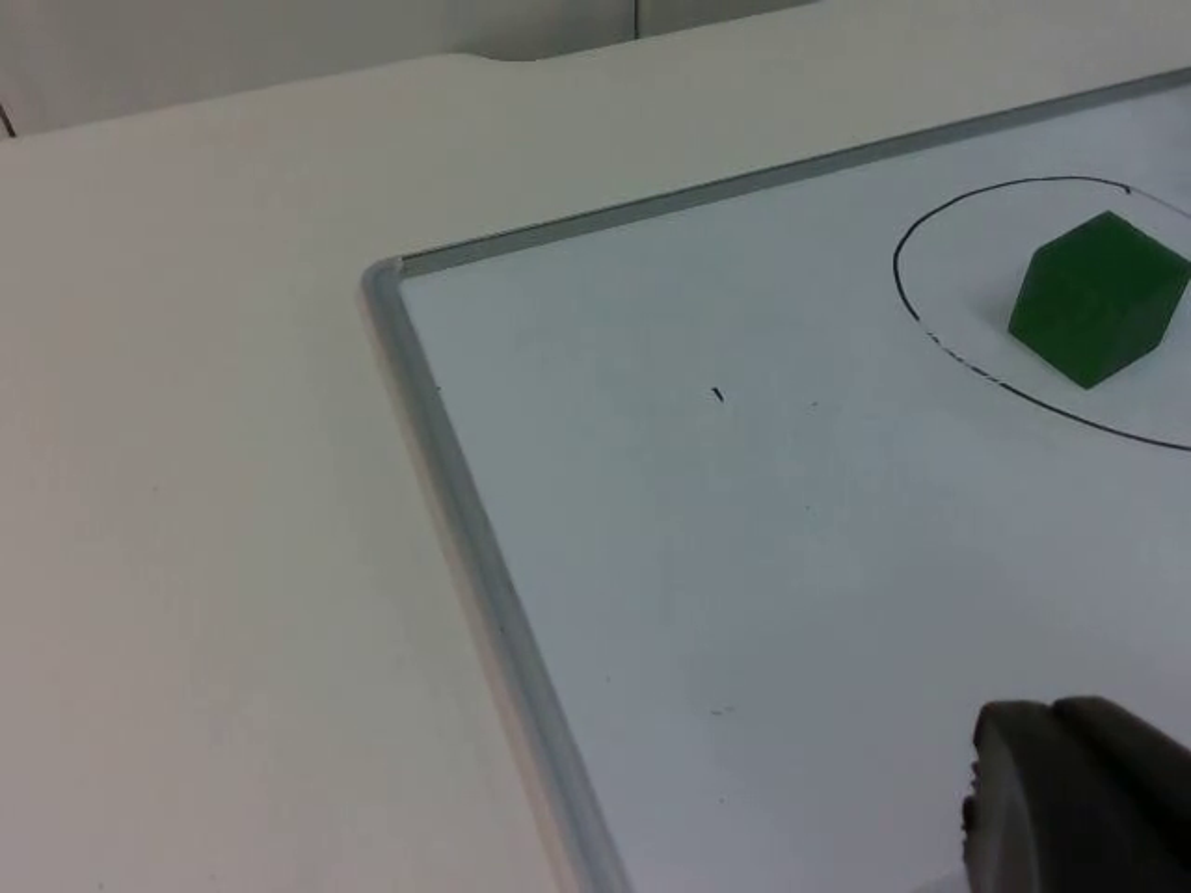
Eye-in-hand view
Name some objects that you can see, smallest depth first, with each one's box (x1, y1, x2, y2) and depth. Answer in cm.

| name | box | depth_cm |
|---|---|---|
| whiteboard | [372, 86, 1191, 893] | 49.0 |
| green cube | [1009, 212, 1191, 389] | 49.8 |

